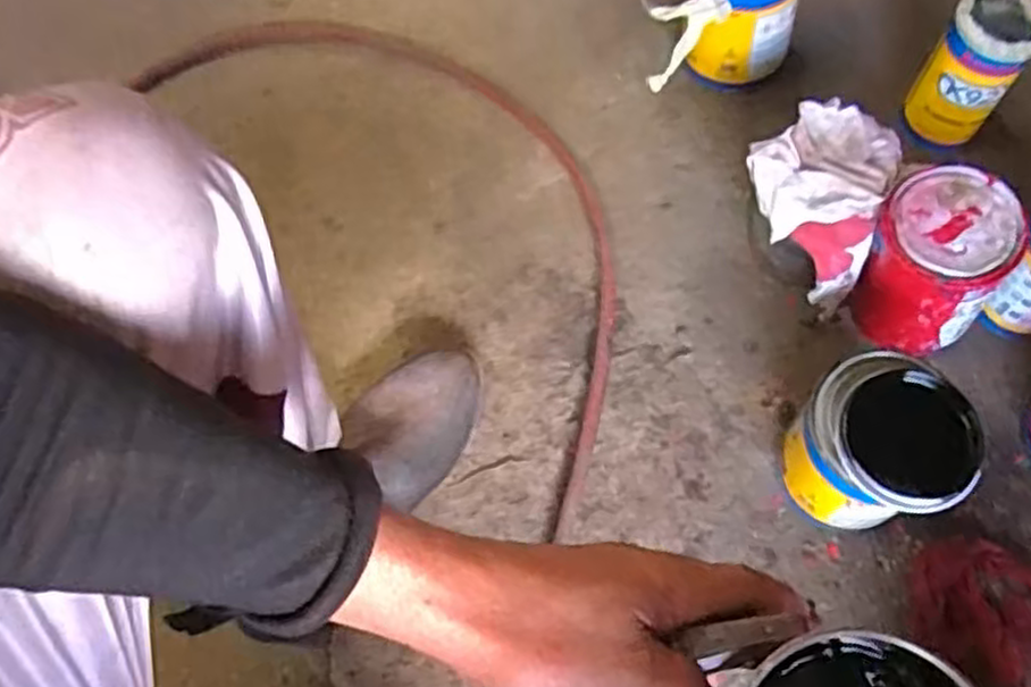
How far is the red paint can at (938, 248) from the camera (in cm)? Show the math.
Endpoints: (974, 167), (908, 354)
Real size ≈ 15.9 cm
Size in pixels = √((974 - 908)² + (354 - 167)²) = 198 px
Focal length ≈ 850 px
Distance = focal length × real size / size in pixels = 850 × 15.9 / 198 = 68.3 cm
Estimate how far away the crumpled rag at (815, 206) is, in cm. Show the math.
Endpoints: (827, 99), (826, 315)
Real size ≈ 17.3 cm
Size in pixels = √((827 - 826)² + (315 - 99)²) = 216 px
Distance = focal length × real size / size in pixels = 850 × 17.3 / 216 = 68.1 cm
